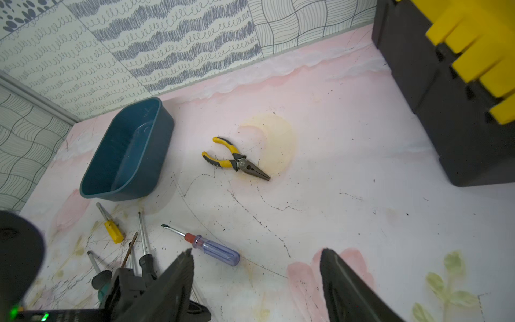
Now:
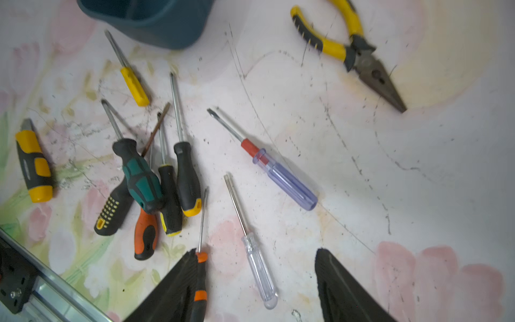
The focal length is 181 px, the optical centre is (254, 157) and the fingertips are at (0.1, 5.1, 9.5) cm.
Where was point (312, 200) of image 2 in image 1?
[234, 255]
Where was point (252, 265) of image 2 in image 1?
out of view
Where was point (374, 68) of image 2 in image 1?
[247, 164]
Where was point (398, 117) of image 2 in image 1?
[269, 183]
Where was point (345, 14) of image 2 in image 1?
[228, 146]
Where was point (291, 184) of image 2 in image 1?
[218, 250]
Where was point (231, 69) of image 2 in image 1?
[176, 194]
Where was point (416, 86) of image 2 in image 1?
[271, 164]
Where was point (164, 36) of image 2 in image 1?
[134, 191]
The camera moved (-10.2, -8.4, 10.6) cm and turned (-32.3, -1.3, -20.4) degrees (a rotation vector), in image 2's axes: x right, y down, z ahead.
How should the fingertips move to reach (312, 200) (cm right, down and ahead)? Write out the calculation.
Match in image 1: (234, 255)
Lens distortion: small
With the camera's turn undone = (234, 255) rotated by (32.3, 1.3, 20.4) degrees = (228, 136)
Disparity in x = 228 − 312 = -84 px
Pixels from centre = 228 − 254 = -26 px
Depth = (focal length × move right − pixels from centre × move ahead) / disparity = (181 × (-10.2) − (-26) × 10.6) / (-84) = (-1846.2 − (-275.6)) / (-84) = -1570.6 / (-84) = 18.7 cm
Right of the camera ≈ 6.0 cm
Down from the camera ≈ 4.1 cm
Offset = (right, down, depth) − fingertips = (6.0, 4.1, 18.7) − (0.1, 5.1, 9.5) = (5.9, -1.0, 9.2) cm
Is that point where the fingertips would close? no
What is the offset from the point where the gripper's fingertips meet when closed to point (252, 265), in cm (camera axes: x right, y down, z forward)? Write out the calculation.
Match in image 1: out of view, so can't triangulate
Depth ≈ 20.8 cm
Right of the camera ≈ -0.2 cm
Down from the camera ≈ 11.6 cm
Offset = (right, down, depth) − fingertips = (-0.2, 11.6, 20.8) − (0.1, 5.1, 9.5) = (-0.3, 6.5, 11.3) cm
Is that point where the fingertips would close? no
